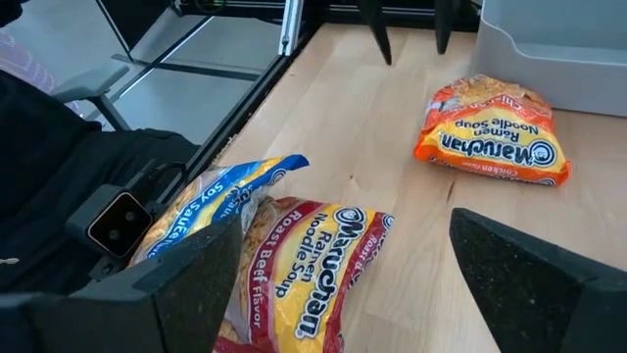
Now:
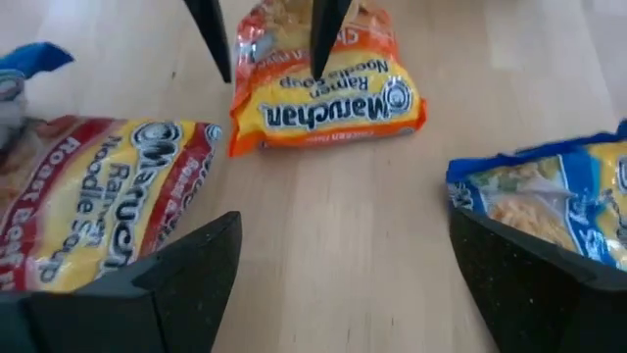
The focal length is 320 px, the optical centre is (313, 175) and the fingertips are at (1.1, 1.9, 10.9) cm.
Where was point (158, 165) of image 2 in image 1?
[351, 236]
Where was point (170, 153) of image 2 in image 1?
[359, 230]
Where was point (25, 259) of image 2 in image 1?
[268, 280]
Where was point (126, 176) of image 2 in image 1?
[328, 240]
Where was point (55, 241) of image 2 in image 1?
[283, 274]
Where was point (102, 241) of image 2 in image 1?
[311, 280]
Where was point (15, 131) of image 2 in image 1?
[260, 203]
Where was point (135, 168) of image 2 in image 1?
[335, 236]
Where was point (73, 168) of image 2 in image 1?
[297, 230]
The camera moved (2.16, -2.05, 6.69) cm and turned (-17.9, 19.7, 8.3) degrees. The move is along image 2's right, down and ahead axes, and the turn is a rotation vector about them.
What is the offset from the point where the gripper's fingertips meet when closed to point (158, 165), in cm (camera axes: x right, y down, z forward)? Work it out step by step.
In image 1: (351, 236)
Lens distortion: small
Without the rotation = (351, 236) rotated by (17.9, -19.7, -8.3) degrees = (240, 137)
Parallax in x = 240 - 158 = 82 px
Pixels from centre = 240 - 313 = -73 px
Depth = (focal length · move right - pixels from centre · move ahead) / parallax = (320 · 2.16 - (-73) · 6.69) / 82 = (691.2 - (-488.37)) / 82 = 1179.57 / 82 = 14.4 cm
Right of the camera = (x - centre x) · depth / focal length = (158 - 313) · 14.4 / 320 = -7.0 cm
Down from the camera = (y - centre y) · depth / focal length = (165 - 175) · 14.4 / 320 = -0.5 cm
Offset = (right, down, depth) - fingertips = (-7.0, -0.5, 14.4) - (1.1, 1.9, 10.9) = (-8.1, -2.4, 3.5) cm
Between the fingers? no
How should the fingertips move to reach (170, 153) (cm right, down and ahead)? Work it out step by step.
In image 1: (359, 230)
Lens distortion: small
Without the rotation = (359, 230) rotated by (17.9, -19.7, -8.3) degrees = (247, 129)
Parallax in x = 247 - 170 = 77 px
Pixels from centre = 247 - 313 = -66 px
Depth = (focal length · move right - pixels from centre · move ahead) / parallax = (320 · 2.16 - (-66) · 6.69) / 77 = (691.2 - (-441.54)) / 77 = 1132.74 / 77 = 14.7 cm
Right of the camera = (x - centre x) · depth / focal length = (170 - 313) · 14.7 / 320 = -6.6 cm
Down from the camera = (y - centre y) · depth / focal length = (153 - 175) · 14.7 / 320 = -1.0 cm
Offset = (right, down, depth) - fingertips = (-6.6, -1.0, 14.7) - (1.1, 1.9, 10.9) = (-7.7, -2.9, 3.8) cm
Between the fingers? no
